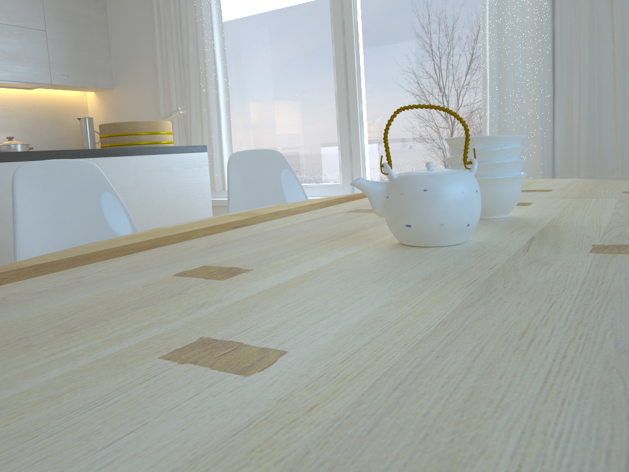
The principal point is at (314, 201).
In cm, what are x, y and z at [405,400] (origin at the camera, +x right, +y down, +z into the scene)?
(5, 12, 32)

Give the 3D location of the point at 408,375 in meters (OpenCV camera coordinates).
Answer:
(0.06, 0.11, 0.36)

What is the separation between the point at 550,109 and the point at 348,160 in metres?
1.36

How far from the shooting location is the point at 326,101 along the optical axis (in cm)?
387

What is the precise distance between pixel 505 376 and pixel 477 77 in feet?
10.5

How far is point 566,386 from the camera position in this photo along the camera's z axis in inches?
12.9

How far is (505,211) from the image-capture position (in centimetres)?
103

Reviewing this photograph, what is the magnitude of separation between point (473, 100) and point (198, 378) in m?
3.23

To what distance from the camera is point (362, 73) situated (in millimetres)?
3698

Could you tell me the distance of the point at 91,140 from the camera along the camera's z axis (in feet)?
15.9

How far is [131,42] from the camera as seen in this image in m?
4.70

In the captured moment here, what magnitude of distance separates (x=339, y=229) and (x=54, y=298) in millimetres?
535

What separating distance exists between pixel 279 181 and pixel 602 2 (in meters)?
1.96

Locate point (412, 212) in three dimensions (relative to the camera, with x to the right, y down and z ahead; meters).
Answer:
(0.14, 0.02, 0.78)

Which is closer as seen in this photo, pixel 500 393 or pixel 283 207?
pixel 500 393

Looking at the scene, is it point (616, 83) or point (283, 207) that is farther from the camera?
point (616, 83)

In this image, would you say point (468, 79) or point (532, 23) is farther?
point (468, 79)

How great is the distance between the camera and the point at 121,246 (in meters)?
0.99

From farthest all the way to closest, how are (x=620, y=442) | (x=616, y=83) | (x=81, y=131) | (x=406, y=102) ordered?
(x=81, y=131) → (x=406, y=102) → (x=616, y=83) → (x=620, y=442)

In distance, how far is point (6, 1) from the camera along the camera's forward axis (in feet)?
13.4

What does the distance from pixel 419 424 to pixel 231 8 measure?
14.1 ft

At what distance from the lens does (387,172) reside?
31.9 inches

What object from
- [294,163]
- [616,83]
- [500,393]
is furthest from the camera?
[294,163]
